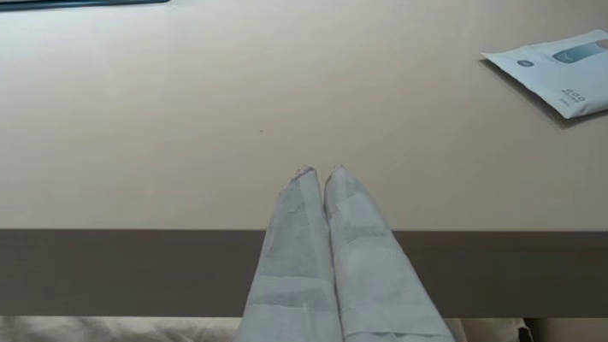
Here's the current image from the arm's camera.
Q: Of pixel column 50, row 213 and pixel column 312, row 51, is the latter farther from the camera?
A: Yes.
Q: What distance separates pixel column 312, row 51 from pixel column 105, row 98 (cm)? A rough figure will do. Number only.
A: 17
Q: does pixel column 457, row 38 exceed 22 cm in distance from the camera
A: Yes.
Q: What's the length of the vector from pixel column 359, row 32 to pixel column 457, row 38 (cm)? A rough figure will do. Number only.
A: 8
Q: i need the depth for pixel column 581, row 76
(Unit: cm) A rough figure will do. Number only.
A: 44
